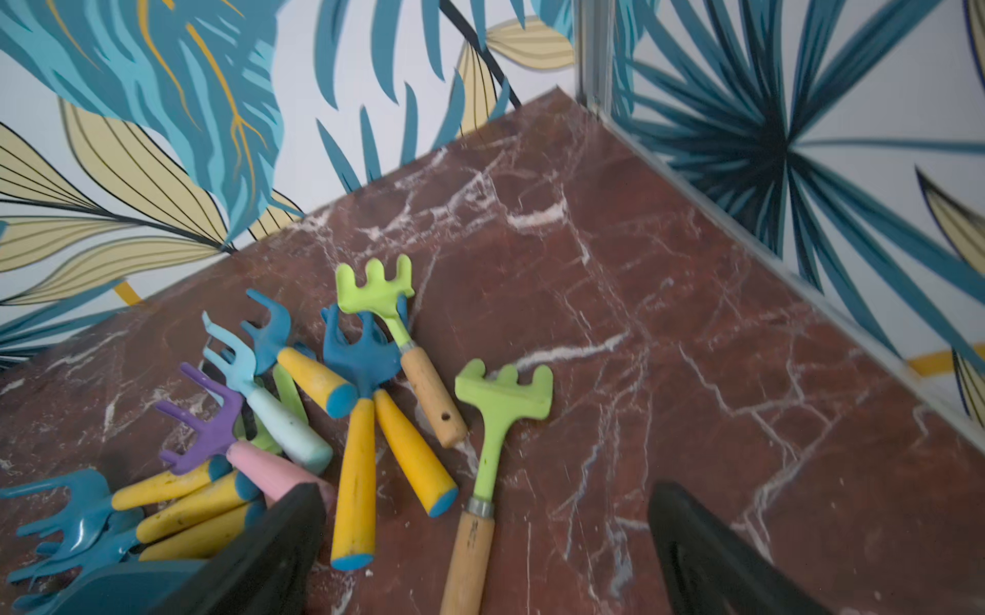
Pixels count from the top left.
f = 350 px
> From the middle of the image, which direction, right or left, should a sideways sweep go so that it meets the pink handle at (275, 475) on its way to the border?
left
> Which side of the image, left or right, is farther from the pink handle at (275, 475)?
right
